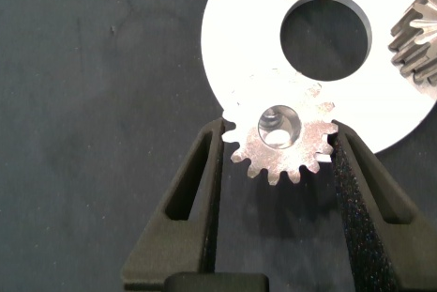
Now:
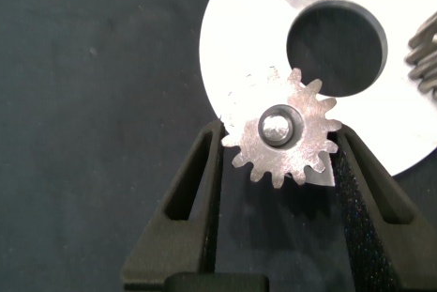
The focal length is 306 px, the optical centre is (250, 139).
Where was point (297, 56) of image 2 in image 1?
[291, 45]
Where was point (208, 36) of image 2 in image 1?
[209, 28]
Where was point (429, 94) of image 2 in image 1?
[410, 77]
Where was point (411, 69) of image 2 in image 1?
[393, 54]
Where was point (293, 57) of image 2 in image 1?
[287, 47]
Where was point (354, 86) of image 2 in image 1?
[343, 71]
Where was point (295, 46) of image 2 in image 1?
[288, 35]
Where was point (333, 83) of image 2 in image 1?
[323, 67]
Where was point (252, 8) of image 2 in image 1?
[249, 2]
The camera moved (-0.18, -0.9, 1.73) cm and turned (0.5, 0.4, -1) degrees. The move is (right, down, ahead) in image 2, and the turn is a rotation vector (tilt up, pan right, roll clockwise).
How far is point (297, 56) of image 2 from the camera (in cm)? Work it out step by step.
Match in image 1: (291, 45)
Lens distortion: small
Corrected for the turn = (291, 45) rotated by (-0.5, -0.4, 1) degrees = (290, 49)
Disparity in x = 290 - 297 = -7 px, too small to triangulate
Depth by eye ~ 16.8 cm
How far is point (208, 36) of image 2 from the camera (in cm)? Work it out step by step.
Match in image 1: (209, 28)
Lens distortion: small
Corrected for the turn = (209, 28) rotated by (-0.5, -0.4, 1) degrees = (209, 30)
Disparity in y = 30 - 36 = -6 px, too small to triangulate
Depth by eye ~ 16.3 cm
